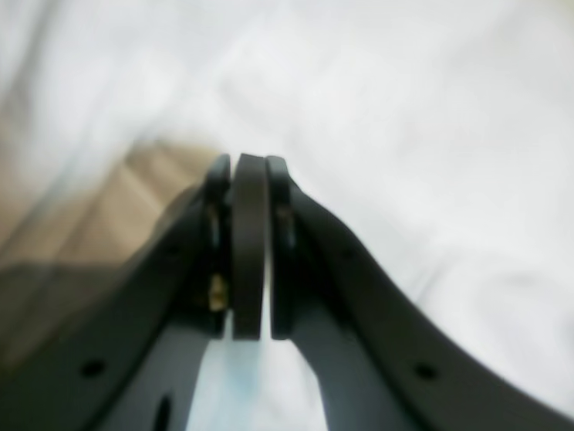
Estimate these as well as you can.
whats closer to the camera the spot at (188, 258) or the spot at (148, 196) spot at (188, 258)
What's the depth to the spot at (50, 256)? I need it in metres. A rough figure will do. 0.14
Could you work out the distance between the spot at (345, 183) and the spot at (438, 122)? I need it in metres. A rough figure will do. 0.05
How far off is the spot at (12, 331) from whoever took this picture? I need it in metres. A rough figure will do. 0.14
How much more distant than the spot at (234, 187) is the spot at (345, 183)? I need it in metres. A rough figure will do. 0.07
